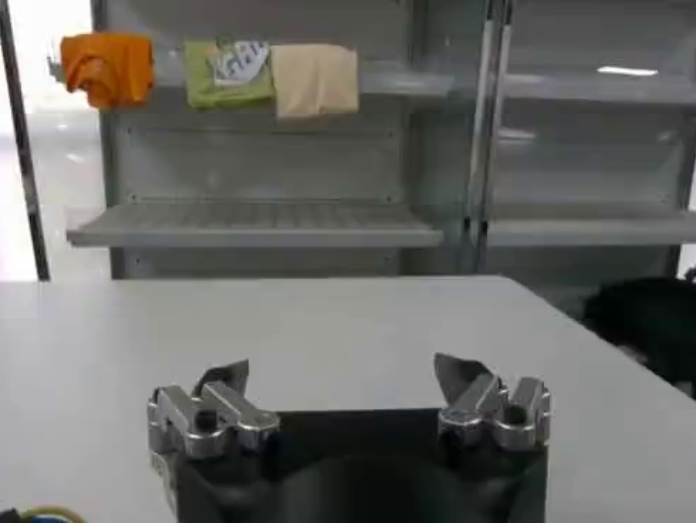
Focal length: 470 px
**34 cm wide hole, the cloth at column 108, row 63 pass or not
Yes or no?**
yes

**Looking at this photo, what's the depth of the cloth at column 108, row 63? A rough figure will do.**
From the lens, the cloth at column 108, row 63 is about 39 in away.

